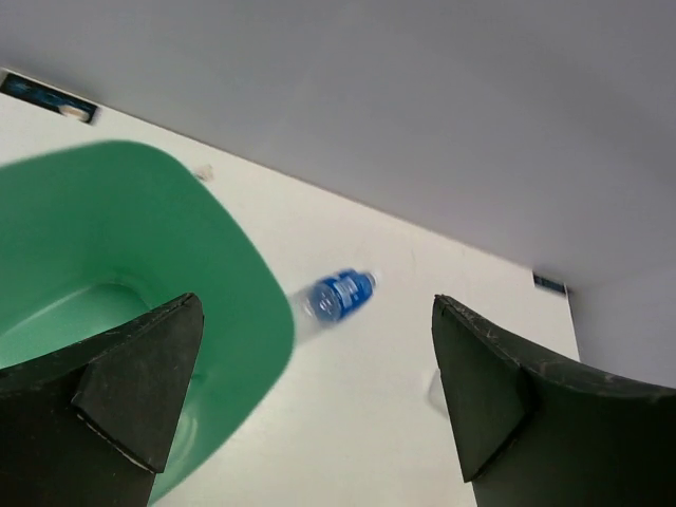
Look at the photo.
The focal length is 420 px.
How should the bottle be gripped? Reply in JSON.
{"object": "bottle", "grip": "around the sides of its body", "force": "gentle", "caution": "avoid crushing it or letting it roll"}
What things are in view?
A green container, a clear bottle with a blue label and two dark gripper fingers are in view, along with a few small items on a white surface.
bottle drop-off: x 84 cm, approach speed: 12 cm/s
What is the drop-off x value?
The drop-off x value is 84 cm.
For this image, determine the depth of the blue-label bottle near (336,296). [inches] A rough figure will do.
22 inches
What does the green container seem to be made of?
It seems to be made of smooth plastic.
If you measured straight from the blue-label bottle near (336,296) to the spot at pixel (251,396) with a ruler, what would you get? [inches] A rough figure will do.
10 inches
